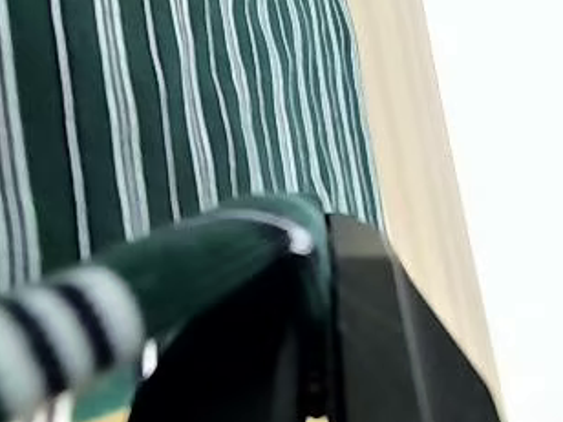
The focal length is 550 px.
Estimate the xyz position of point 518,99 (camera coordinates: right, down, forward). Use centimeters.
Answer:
(26.6, -12.6, 63.2)

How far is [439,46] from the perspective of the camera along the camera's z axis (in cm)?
66.0

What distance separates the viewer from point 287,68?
0.273 m

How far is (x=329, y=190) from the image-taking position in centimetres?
30.6

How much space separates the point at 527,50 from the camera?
627 mm

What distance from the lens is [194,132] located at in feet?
0.617

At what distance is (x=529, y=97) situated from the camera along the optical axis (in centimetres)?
62.7

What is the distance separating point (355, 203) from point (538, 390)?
0.415 metres

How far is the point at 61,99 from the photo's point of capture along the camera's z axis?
0.137 meters

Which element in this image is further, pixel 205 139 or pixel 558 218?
pixel 558 218

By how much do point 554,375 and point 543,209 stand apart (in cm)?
17.9

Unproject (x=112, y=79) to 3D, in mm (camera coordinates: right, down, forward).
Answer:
(-48, -37, 154)

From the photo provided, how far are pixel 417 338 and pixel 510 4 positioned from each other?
2.174 ft

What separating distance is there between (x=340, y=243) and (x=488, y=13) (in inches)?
25.55

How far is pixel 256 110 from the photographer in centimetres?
23.8

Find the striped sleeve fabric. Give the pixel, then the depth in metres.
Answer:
(35, 342), 0.089 metres
